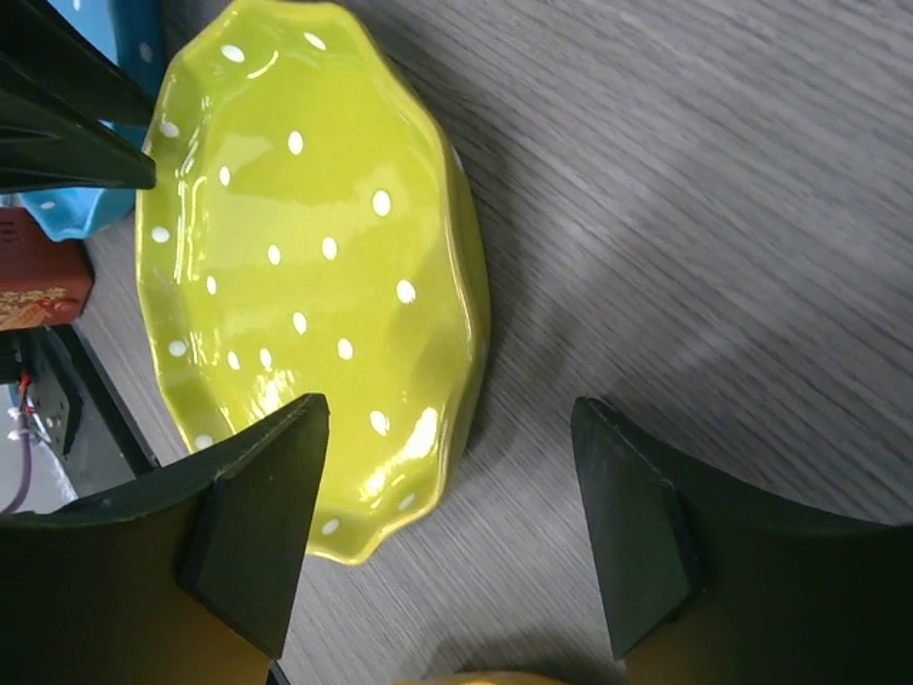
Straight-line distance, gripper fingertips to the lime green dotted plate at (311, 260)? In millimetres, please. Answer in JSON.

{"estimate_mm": 85}

